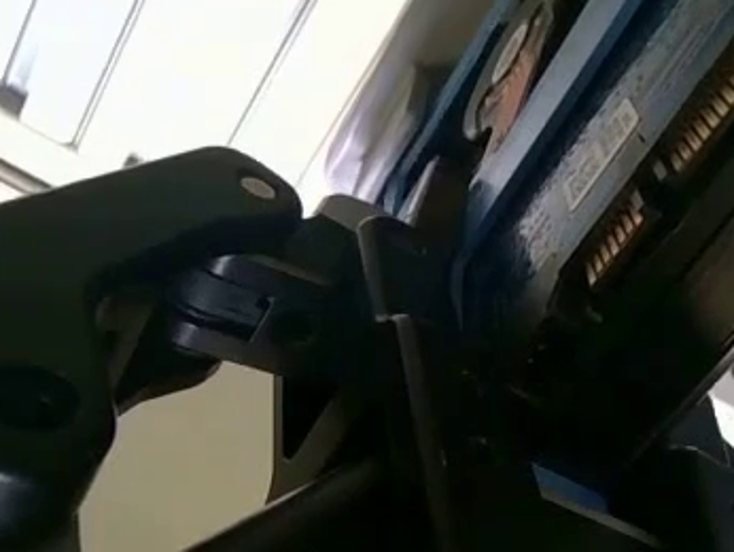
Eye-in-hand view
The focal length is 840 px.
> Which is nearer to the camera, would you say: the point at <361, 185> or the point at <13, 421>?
The point at <13, 421>.
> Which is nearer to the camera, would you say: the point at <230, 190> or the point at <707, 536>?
The point at <707, 536>.
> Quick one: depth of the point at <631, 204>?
10.5 centimetres.
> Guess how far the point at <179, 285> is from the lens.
10.4 centimetres.
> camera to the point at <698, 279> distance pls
9.8 centimetres.
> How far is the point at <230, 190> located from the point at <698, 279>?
5.9 centimetres.
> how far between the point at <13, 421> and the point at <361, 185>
19.0 centimetres.
